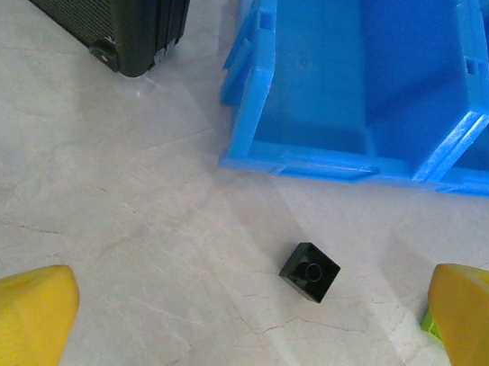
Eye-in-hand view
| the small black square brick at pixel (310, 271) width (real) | 34 mm. |
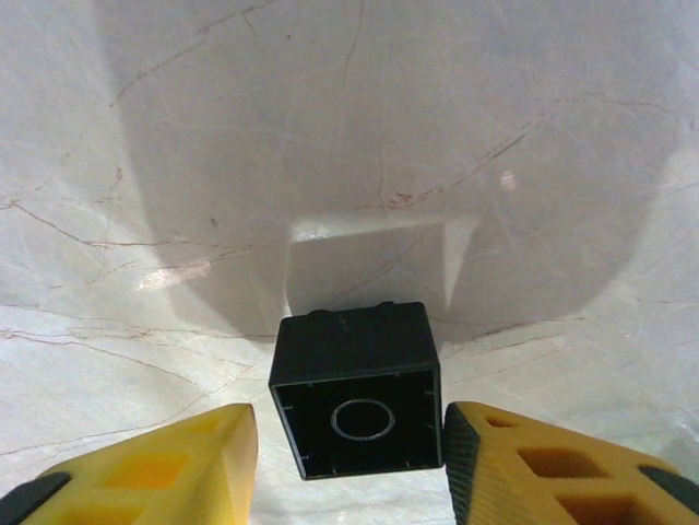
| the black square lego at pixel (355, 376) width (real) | 32 mm. |
